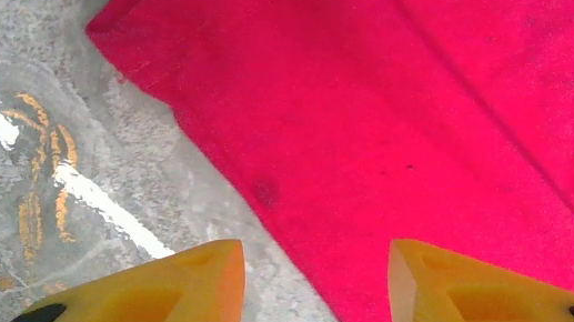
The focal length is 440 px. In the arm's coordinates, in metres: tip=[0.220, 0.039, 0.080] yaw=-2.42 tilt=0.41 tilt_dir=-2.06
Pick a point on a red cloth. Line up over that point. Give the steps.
Red cloth: pixel (401, 34)
Spot straight below the gripper: (241, 144)
Error right in the image ≈ 0.062 m
Error up in the image ≈ 0.035 m
Image right, in the arm's axes = (cos(yaw), sin(yaw)) = (cos(-2.42), sin(-2.42)) = (-0.751, -0.661)
Image up, in the arm's axes = (-sin(yaw), cos(yaw)) = (0.661, -0.751)
Move = error right × image right + error up × image up = 0.062 × (-0.751, -0.661) + 0.035 × (0.661, -0.751) = (-0.023, -0.067) m
Target = tip + move = (0.220, 0.039) + (-0.023, -0.067) = (0.197, -0.028) m
Length of the move = √((-0.023)² + (-0.067)²) = 0.071 m
Lined up already (within 0.02 m)? 0.071 ≥ 0.02, so no
